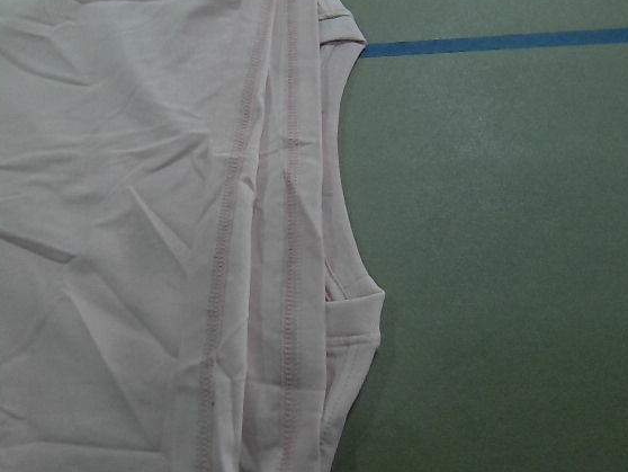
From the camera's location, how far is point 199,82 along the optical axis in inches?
12.00

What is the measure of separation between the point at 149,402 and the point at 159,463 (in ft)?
0.086

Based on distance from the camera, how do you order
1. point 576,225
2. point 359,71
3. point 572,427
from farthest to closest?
point 359,71 → point 576,225 → point 572,427

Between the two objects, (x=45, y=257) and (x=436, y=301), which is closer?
(x=436, y=301)

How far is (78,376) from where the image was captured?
0.787 feet

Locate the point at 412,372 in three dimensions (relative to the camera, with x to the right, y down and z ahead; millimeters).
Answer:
(43, 59, 228)

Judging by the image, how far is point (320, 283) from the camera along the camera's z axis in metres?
0.246

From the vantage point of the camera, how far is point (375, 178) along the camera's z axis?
0.269 meters

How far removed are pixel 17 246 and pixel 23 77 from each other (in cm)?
11.8

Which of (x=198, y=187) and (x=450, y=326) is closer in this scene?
(x=450, y=326)

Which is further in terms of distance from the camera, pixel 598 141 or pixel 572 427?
pixel 598 141

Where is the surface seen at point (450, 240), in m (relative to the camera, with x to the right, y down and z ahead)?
(0.065, 0.002, 0.252)

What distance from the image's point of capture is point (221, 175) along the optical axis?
275 mm

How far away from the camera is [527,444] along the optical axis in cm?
21.3

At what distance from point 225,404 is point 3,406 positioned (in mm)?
106

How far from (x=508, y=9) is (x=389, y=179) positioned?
0.132 meters

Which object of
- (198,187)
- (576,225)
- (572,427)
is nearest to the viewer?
(572,427)

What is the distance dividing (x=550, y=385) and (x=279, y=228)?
14.0 centimetres

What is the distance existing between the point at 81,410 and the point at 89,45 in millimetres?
223

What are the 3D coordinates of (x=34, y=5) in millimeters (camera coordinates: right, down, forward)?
(-189, -156, 346)

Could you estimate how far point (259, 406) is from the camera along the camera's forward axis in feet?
0.747

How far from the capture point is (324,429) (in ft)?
0.723

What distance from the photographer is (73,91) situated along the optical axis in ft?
1.022
